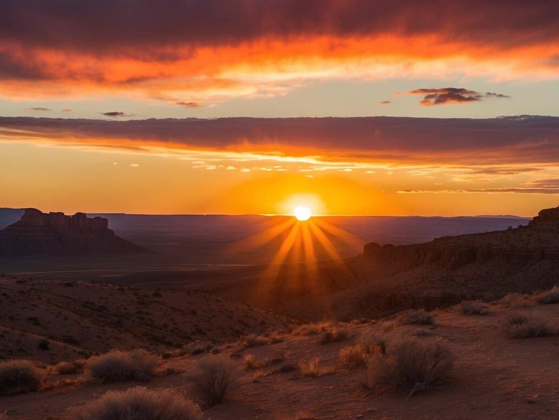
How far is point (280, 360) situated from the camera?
17.1 metres

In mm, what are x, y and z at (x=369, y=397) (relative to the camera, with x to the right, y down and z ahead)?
(1722, 3605, 11256)

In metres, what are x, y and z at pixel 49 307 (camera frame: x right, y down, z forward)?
(-16.09, 6.78, 41.51)

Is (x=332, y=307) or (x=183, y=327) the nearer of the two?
(x=183, y=327)

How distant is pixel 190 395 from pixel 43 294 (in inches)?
1485

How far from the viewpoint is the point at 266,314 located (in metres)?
56.9

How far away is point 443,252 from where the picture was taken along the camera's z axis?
72.8m

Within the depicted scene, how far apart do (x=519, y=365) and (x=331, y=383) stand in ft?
13.0

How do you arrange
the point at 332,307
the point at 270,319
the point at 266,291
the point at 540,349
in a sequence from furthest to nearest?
the point at 266,291 → the point at 332,307 → the point at 270,319 → the point at 540,349

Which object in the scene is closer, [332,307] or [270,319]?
[270,319]

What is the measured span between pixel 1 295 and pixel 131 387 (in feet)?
103

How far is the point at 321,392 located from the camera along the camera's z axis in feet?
40.7

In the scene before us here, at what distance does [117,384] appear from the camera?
53.8 ft

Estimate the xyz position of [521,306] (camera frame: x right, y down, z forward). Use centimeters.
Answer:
(885, 351, 2131)

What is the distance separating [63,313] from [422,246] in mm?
51477

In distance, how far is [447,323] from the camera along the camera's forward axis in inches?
767

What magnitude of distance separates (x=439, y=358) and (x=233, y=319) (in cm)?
4145

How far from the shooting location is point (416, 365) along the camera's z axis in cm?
1109

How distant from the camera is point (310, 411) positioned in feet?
36.3

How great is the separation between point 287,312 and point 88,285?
1018 inches

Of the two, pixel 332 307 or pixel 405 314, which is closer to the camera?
pixel 405 314

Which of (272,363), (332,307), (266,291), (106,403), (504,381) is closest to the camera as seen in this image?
(106,403)

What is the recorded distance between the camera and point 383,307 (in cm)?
5982
